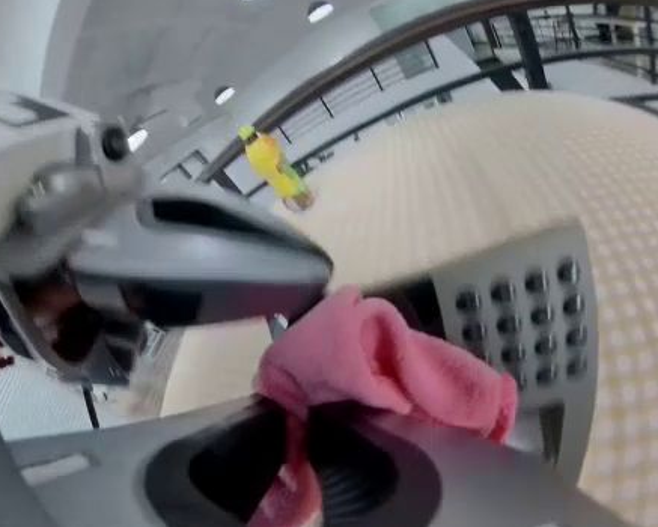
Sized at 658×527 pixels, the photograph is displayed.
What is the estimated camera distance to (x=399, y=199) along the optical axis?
33.6 cm

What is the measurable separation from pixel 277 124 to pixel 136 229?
0.972 metres

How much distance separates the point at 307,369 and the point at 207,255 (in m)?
0.061

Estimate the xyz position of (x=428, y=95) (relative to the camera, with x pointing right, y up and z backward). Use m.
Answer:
(0.363, 0.596, -0.688)

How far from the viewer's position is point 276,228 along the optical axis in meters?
0.110

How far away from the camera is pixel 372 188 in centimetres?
40.3

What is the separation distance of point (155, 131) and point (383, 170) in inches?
190.14

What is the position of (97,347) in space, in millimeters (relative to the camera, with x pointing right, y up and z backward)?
(-121, -43, -79)

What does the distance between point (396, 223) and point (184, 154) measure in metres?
6.528

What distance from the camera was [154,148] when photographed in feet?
11.468

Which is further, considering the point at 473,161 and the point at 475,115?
the point at 475,115

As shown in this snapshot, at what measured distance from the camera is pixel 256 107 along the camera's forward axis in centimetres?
550.1

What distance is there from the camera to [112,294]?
6.2 cm

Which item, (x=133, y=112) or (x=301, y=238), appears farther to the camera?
(x=133, y=112)

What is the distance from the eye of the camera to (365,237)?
0.323 metres

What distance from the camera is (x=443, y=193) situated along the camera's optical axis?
292 mm

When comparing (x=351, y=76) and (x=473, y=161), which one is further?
(x=351, y=76)
